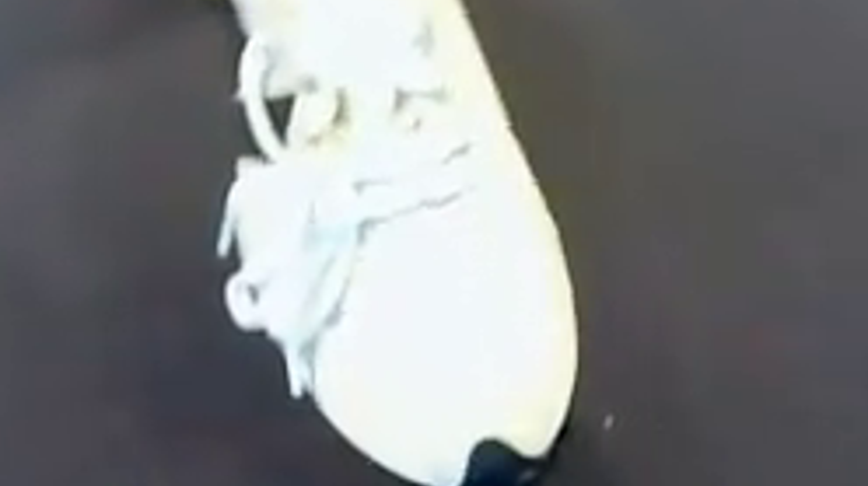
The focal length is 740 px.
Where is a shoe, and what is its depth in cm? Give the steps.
Location: (390, 236)
Edges: (237, 176), (489, 71)
Apparent size = √((489 − 237)² + (176 − 71)²) = 273 px
Physical size ≈ 8.5 cm
Depth = focal length × physical size / apparent size = 740 × 8.5 / 273 = 23.0 cm
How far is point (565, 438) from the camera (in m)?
0.256
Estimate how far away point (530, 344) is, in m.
0.213
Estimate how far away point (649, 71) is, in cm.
29.8
